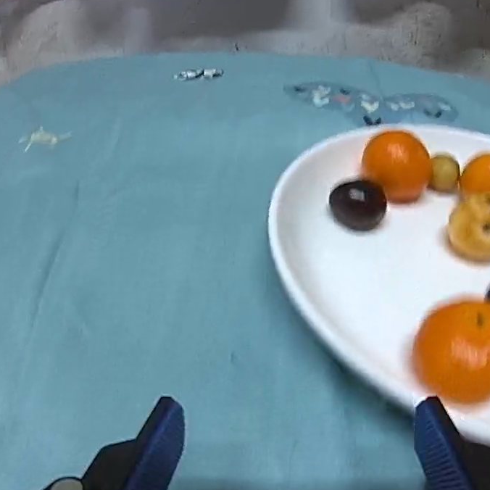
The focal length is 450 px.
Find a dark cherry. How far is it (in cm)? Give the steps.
Position in the image: (356, 202)
Edge pixels: (329, 205), (386, 205)
Apparent span = 386 - 329 = 57 px
Actual span: about 3.2 cm
Distance = focal length * actual span / apparent span = 450 * 3.2 / 57 = 25.3 cm
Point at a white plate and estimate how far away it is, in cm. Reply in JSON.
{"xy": [364, 291], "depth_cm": 22.1}
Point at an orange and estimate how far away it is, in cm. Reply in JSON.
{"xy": [464, 356], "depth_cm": 15.8}
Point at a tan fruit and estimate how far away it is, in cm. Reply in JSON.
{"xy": [480, 225], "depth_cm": 22.6}
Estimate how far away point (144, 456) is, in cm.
8.6
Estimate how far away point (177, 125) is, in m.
0.339
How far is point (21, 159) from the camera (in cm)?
29.9
